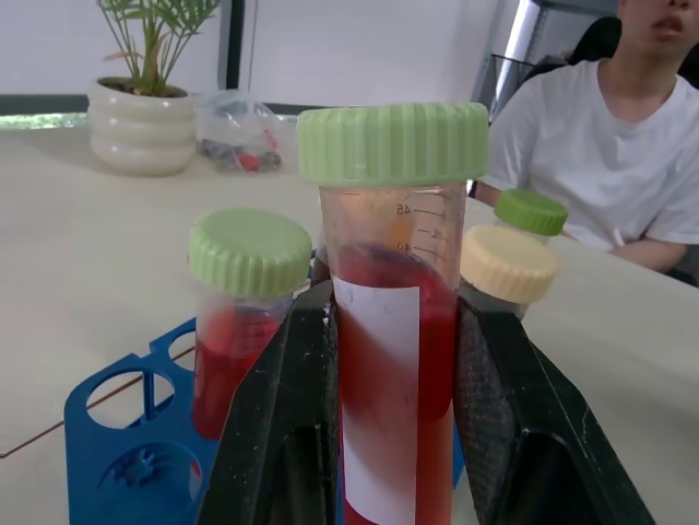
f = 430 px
Prompt: Which one is deeper in the image, the point at 480,295 or the point at 665,26? Reply in plain English.
Response: It would be the point at 665,26.

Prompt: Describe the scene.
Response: A black gripper holds a capped plastic tube of red liquid with a blank white label. Other capped tubes and a blue holder are on a pale table, with a potted plant and a clear plastic bag behind them. A person in a white T-shirt sits at the right.

Prompt: The point at 99,382 or the white shirt at 613,143: which one is farther away from the camera? Reply in plain English.
Response: The white shirt at 613,143 is further away.

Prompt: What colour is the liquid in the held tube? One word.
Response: Red

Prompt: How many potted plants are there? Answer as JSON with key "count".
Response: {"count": 1}

